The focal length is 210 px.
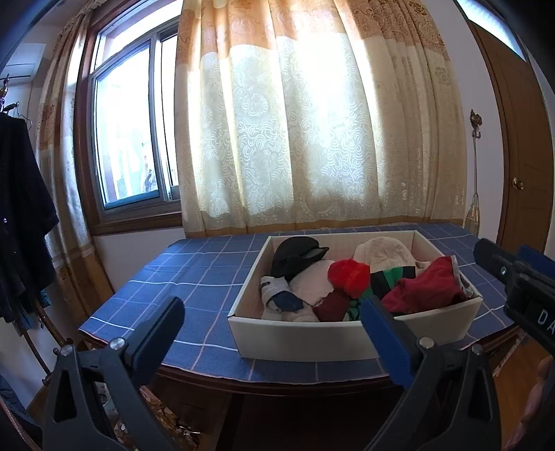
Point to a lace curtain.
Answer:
(295, 139)

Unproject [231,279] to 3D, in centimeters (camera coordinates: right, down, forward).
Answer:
(-9.7, 10.0, 49.1)

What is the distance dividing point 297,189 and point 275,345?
53.6 cm

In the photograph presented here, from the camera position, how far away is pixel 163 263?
613mm

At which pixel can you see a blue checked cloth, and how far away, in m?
(194, 278), 0.514 m

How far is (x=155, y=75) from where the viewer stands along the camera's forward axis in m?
0.656

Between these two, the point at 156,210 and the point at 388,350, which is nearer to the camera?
the point at 388,350

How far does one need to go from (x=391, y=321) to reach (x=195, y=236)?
0.826m

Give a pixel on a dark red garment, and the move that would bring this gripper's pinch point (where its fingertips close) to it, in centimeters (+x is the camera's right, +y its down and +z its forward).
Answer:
[425, 291], offset (19.8, 3.6, 8.6)

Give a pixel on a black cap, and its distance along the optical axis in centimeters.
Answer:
(296,252), 38.5 centimeters

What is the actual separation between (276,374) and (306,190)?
0.569 meters

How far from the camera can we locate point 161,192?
86.5 centimetres

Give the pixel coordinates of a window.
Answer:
[131,139]

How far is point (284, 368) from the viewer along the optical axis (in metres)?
0.251

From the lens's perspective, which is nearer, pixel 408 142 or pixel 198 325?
pixel 198 325

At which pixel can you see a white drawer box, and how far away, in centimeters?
(305, 338), 23.1 centimeters

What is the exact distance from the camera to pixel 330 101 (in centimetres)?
54.8

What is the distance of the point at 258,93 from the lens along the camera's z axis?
1.861 feet

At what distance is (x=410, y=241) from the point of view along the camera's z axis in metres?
0.431

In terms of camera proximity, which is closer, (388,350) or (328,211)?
(388,350)

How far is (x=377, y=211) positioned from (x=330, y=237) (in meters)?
0.328

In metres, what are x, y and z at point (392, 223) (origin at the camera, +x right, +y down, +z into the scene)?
(0.439, -0.050, 0.690)

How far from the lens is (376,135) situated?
569 millimetres
